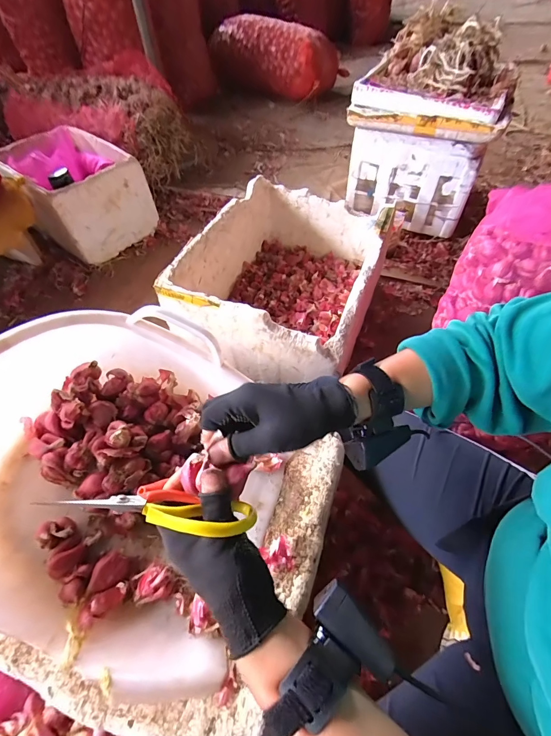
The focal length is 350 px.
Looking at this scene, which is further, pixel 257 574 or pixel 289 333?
pixel 289 333

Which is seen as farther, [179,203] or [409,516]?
[179,203]

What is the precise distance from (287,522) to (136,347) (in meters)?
0.343

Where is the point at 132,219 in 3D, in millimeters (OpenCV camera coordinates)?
(-509, -525, 1264)

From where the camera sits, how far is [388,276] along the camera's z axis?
1205mm

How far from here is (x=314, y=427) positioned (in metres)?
0.308

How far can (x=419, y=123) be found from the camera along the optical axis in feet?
3.391

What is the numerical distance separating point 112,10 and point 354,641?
2081mm

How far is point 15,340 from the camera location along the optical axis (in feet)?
1.458

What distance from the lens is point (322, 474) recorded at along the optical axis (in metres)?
0.501

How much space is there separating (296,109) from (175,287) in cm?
200.5

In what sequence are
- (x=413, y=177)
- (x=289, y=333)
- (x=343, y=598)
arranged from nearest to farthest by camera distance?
(x=343, y=598) → (x=289, y=333) → (x=413, y=177)

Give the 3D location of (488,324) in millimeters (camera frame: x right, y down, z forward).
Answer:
(214, -43, 349)

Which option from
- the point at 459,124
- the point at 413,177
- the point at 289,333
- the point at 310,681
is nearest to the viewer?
the point at 310,681

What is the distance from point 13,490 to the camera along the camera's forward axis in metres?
0.498

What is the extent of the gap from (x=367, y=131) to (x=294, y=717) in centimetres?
133.2

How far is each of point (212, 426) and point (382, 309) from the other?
0.935 meters

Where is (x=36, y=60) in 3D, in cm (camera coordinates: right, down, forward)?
(-109.9, -141.0, 165.8)

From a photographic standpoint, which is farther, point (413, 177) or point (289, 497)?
point (413, 177)

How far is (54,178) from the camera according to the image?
1.075 metres

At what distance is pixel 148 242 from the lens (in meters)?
1.323

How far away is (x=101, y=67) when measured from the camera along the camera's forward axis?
151.1 cm

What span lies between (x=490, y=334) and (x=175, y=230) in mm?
1277
